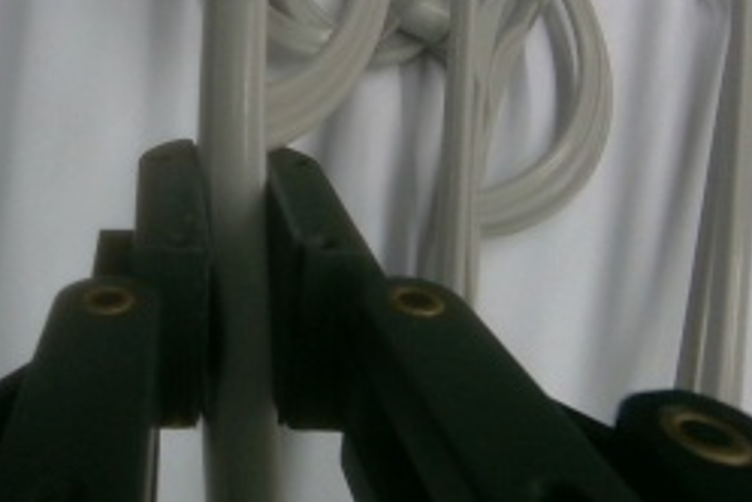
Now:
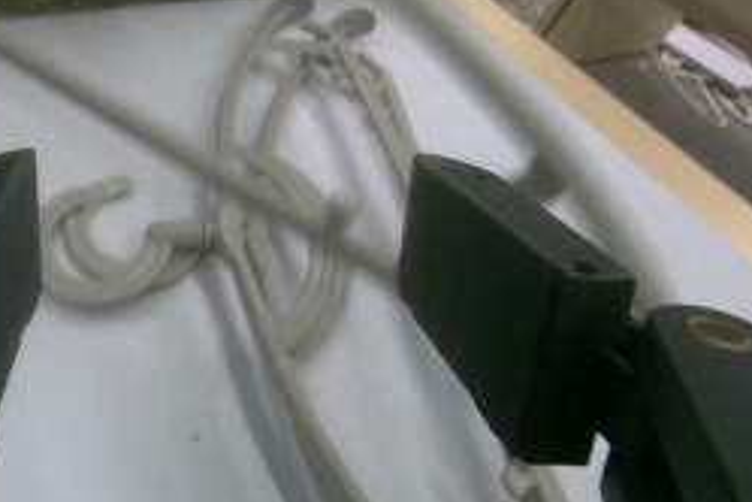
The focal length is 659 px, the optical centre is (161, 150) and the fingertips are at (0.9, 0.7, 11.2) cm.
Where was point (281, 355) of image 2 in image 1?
[467, 224]
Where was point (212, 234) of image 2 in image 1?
[447, 31]
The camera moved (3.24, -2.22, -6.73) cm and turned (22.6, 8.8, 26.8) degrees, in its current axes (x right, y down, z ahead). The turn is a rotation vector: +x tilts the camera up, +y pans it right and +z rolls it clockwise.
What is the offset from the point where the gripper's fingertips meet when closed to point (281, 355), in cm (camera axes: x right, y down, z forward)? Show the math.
Match in image 1: (467, 224)
Lens distortion: small
Without the rotation = (467, 224) rotated by (-22.6, -8.8, -26.8) degrees = (434, 355)
Shift in x = 434 − 281 = 153 px
Pixels from centre = 434 − 161 = 273 px
Depth = (focal length × move right − pixels from centre × move ahead) ÷ shift = (659 × 3.24 − 273 × (-6.73)) ÷ 153 = (2135.16 − (-1837.29)) ÷ 153 = 3972.45 ÷ 153 = 26.0 cm
Right of the camera = (x − centre x) × depth ÷ focal length = (281 − 161) × 26.0 ÷ 659 = 4.7 cm
Down from the camera = (y − centre y) × depth ÷ focal length = (355 − 150) × 26.0 ÷ 659 = 8.1 cm
Offset = (right, down, depth) − fingertips = (4.7, 8.1, 26.0) − (0.9, 0.7, 11.2) = (3.8, 7.4, 14.8) cm
Would closing now pinch that exact spot? no
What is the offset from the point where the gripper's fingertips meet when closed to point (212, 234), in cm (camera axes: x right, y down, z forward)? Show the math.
Match in image 1: (447, 31)
Lens distortion: small
Without the rotation = (447, 31) rotated by (-22.6, -8.8, -26.8) degrees = (311, 198)
Shift in x = 311 − 212 = 99 px
Pixels from centre = 311 − 161 = 150 px
Depth = (focal length × move right − pixels from centre × move ahead) ÷ shift = (659 × 3.24 − 150 × (-6.73)) ÷ 99 = (2135.16 − (-1009.5)) ÷ 99 = 3144.66 ÷ 99 = 31.8 cm
Right of the camera = (x − centre x) × depth ÷ focal length = (212 − 161) × 31.8 ÷ 659 = 2.5 cm
Down from the camera = (y − centre y) × depth ÷ focal length = (234 − 150) × 31.8 ÷ 659 = 4.1 cm
Offset = (right, down, depth) − fingertips = (2.5, 4.1, 31.8) − (0.9, 0.7, 11.2) = (1.6, 3.4, 20.6) cm
Would closing now pinch that exact spot? no
